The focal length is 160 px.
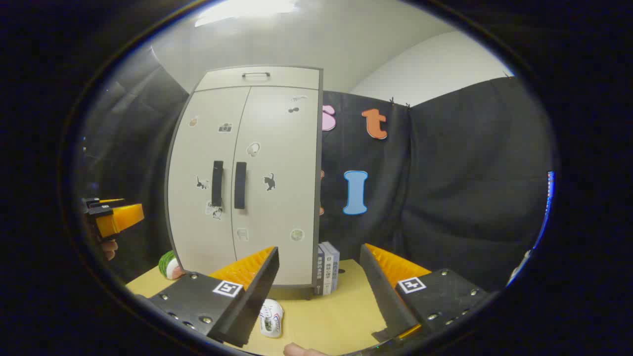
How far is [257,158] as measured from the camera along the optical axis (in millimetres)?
456

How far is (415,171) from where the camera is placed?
950 millimetres

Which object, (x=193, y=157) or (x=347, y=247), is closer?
(x=193, y=157)

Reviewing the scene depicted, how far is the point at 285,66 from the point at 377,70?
5.826 feet

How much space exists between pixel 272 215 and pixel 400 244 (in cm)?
98.3

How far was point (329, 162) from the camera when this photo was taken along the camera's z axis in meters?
1.058

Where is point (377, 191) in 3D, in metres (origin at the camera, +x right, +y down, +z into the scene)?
(0.434, 0.083, 1.076)

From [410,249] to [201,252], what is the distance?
1.184 metres

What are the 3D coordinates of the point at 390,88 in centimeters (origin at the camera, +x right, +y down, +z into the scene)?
(79.3, -113.3, 129.0)

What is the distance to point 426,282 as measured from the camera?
62 mm

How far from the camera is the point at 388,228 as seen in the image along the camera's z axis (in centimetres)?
109.7

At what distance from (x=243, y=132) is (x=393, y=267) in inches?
20.73

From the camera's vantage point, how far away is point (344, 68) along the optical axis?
5.513ft

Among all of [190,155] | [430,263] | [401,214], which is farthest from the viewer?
[401,214]

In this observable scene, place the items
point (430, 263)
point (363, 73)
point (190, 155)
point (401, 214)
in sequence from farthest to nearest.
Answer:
point (363, 73) → point (401, 214) → point (430, 263) → point (190, 155)

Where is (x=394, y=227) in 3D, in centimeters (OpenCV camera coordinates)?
(58.7, 39.6, 104.9)

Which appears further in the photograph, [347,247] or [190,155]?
[347,247]

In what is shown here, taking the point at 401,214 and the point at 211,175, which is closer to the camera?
the point at 211,175

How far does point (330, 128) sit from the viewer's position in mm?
1068

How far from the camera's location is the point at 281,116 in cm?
47.8

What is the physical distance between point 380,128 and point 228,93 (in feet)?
3.456

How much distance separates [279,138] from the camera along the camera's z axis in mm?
473

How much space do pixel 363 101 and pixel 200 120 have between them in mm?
1184
